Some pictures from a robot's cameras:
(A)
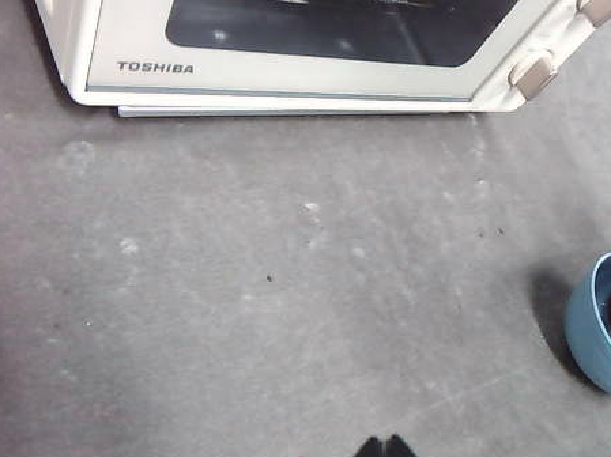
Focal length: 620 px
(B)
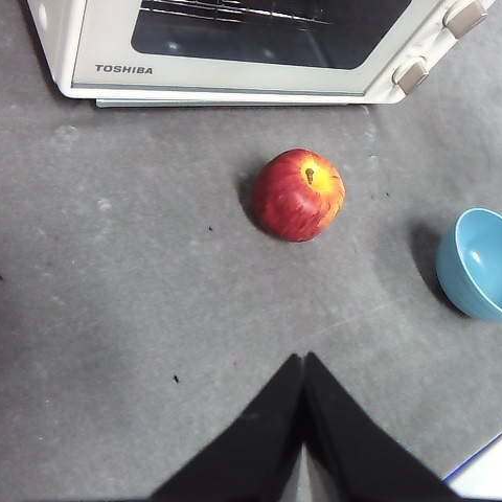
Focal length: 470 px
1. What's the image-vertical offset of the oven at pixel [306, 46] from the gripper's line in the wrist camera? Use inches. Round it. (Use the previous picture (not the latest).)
Approximately 3 inches up.
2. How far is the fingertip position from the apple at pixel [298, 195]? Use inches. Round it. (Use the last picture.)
About 10 inches from the apple at pixel [298, 195].
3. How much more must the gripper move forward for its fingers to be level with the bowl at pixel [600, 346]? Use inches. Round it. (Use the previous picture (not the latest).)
11 inches forward.
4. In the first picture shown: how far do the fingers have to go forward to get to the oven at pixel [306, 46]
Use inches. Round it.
Around 12 inches to go.
